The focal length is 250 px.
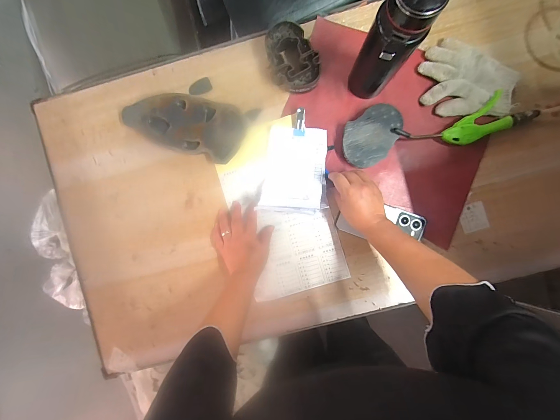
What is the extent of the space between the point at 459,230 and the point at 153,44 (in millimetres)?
1096

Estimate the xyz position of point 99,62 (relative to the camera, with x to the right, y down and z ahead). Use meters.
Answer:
(-0.613, -0.502, 0.862)

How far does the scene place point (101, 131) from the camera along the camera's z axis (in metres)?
0.542

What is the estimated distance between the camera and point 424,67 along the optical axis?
496 millimetres

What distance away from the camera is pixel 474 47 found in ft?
1.690

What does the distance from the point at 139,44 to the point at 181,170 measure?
2.257 feet

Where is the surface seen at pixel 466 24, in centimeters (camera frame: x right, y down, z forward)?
(38.1, -37.9, 51.9)

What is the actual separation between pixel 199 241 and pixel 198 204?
0.078m

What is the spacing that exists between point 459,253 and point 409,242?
206 millimetres

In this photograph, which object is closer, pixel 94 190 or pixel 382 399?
pixel 382 399

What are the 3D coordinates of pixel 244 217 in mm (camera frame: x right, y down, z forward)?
(-70, 15, 508)

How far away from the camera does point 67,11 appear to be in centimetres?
91.3

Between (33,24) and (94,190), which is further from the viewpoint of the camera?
(33,24)

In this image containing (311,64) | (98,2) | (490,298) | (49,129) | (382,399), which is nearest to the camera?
(490,298)

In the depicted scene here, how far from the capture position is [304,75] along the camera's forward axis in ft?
1.592

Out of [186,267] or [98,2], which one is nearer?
[186,267]

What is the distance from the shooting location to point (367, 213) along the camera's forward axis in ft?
1.428

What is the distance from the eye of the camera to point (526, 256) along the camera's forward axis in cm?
49.4

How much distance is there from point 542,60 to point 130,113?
834mm

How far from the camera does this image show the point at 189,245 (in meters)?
0.544

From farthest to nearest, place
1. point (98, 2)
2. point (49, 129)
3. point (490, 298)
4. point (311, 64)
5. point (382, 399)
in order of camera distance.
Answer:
point (98, 2) > point (49, 129) > point (311, 64) > point (382, 399) > point (490, 298)

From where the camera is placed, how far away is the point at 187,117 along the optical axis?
1.667 ft

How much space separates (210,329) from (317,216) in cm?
28.6
